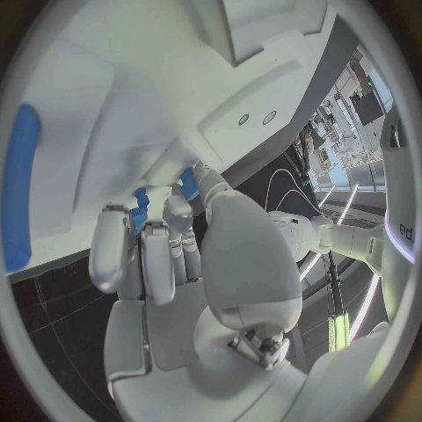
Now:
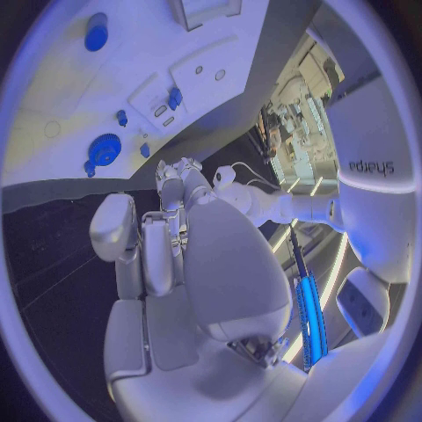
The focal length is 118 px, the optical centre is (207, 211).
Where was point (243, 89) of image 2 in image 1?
[289, 121]
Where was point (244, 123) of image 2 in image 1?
[282, 147]
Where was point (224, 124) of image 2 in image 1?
[262, 155]
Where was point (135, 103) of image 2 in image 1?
[156, 181]
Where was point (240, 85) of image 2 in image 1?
[287, 119]
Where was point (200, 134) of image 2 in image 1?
[237, 171]
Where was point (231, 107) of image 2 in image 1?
[272, 140]
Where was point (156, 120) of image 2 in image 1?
hidden
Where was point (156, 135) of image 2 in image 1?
hidden
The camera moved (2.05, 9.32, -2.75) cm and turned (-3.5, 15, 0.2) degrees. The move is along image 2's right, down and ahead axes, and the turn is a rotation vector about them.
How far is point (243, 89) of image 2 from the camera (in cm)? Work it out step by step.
Match in image 1: (289, 121)
Lens distortion: too large to triangulate
Depth by eye ≈ 23.7 cm
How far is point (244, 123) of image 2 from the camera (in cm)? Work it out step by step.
Match in image 1: (282, 147)
Lens distortion: too large to triangulate
Depth by eye ≈ 48.4 cm
